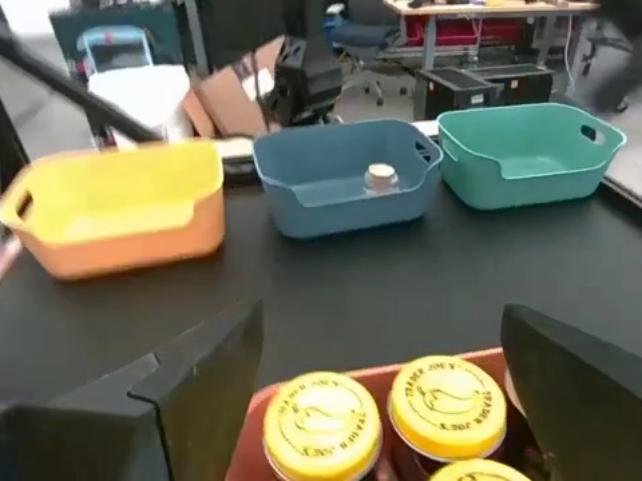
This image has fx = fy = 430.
closest to lens, the jars @ (447, 406) or point (365, 286):
jars @ (447, 406)
point (498, 362) distance from lens (inches):
9
point (522, 356) depth value (inches):
4
nearer the camera, point (443, 283) or point (357, 83):
point (443, 283)
distance camera to point (472, 38) (inches):
158
distance point (443, 283) to the jars @ (447, 406) (inches):
10
